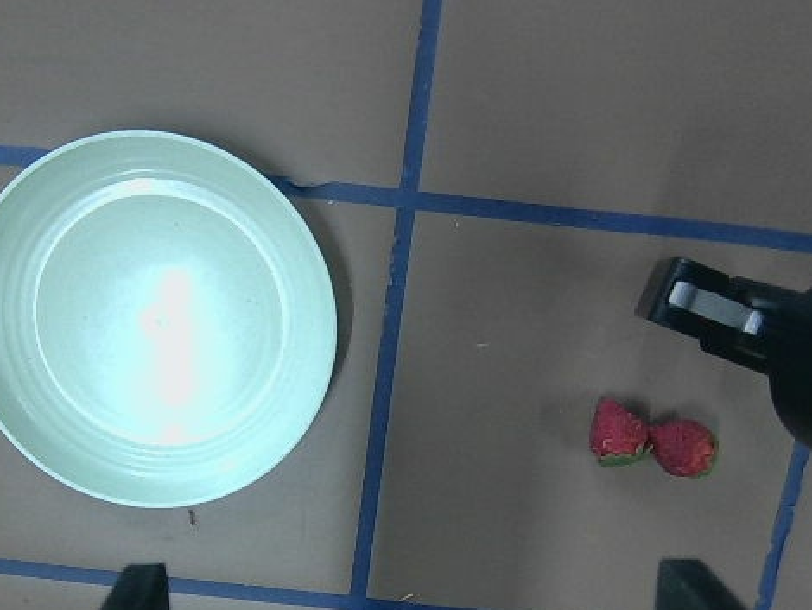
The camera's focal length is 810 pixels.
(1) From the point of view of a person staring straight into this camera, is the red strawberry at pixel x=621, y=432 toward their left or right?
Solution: left
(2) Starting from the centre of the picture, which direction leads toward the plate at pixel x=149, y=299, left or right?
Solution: left
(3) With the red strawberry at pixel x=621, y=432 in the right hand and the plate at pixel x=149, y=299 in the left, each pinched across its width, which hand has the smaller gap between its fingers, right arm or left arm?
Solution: right arm
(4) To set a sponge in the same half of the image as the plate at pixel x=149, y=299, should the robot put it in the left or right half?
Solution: left
